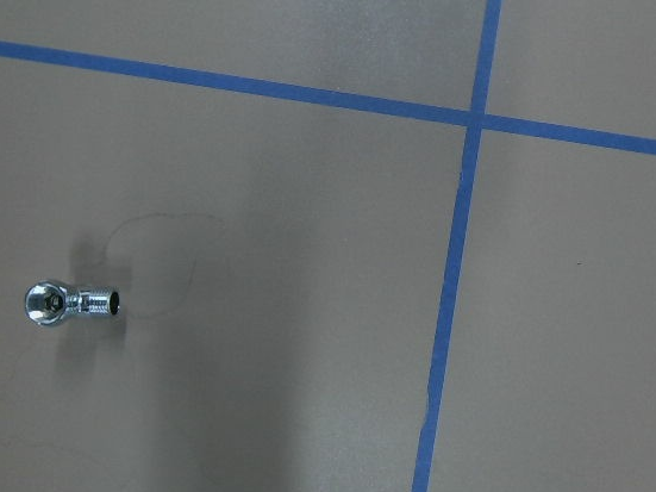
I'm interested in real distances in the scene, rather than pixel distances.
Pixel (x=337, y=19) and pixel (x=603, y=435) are 327 mm apart.
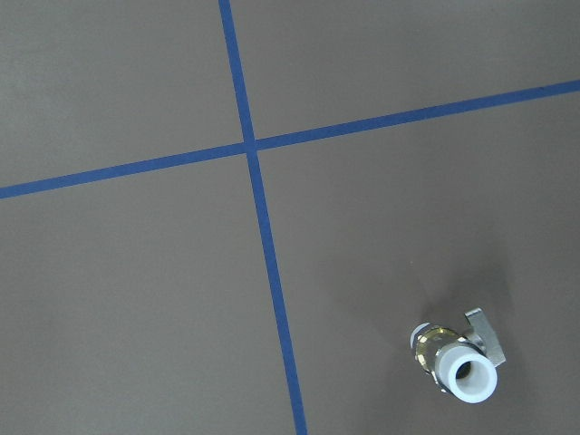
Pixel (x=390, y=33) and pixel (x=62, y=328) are 403 mm apart.
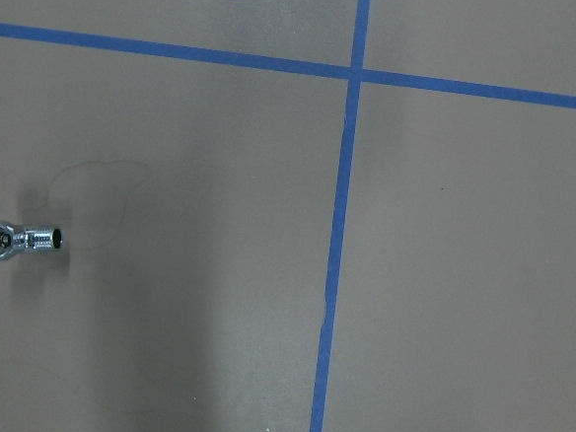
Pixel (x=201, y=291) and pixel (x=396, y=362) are 169 mm apart.
